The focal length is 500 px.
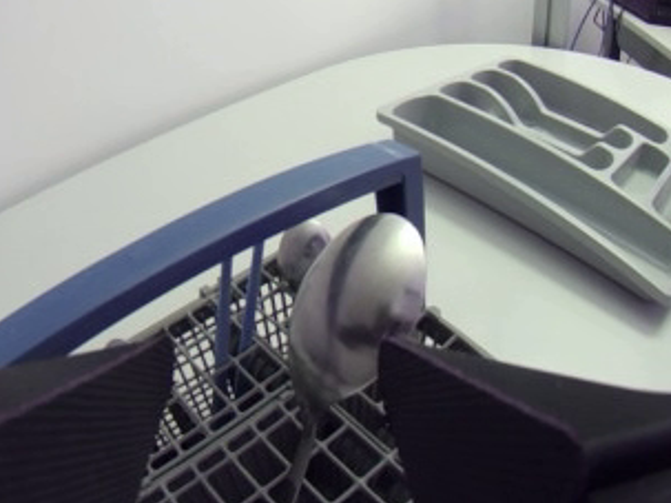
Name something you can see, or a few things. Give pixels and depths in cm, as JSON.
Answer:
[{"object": "upright steel spoon", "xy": [357, 300], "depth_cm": 14.4}]

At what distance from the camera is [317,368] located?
0.148 m

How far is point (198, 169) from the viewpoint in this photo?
56.6cm

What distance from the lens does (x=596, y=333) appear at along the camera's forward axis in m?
0.359

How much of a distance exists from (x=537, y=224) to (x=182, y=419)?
357 mm

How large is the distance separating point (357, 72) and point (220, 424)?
2.222 ft

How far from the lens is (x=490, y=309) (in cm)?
38.8

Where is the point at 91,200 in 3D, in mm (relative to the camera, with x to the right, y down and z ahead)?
(-281, -57, 531)

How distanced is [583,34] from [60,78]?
1.469 m

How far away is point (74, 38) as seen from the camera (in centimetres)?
50.9

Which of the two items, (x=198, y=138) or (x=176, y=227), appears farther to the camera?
(x=198, y=138)

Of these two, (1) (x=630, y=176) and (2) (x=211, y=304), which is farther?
(1) (x=630, y=176)

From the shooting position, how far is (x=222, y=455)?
18.2cm

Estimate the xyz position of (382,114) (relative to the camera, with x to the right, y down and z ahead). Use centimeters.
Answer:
(5.2, -14.5, 52.1)

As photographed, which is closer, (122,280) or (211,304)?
(122,280)

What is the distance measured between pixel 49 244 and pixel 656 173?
26.80 inches

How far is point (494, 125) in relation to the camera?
0.509m

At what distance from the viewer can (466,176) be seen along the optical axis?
0.477 metres
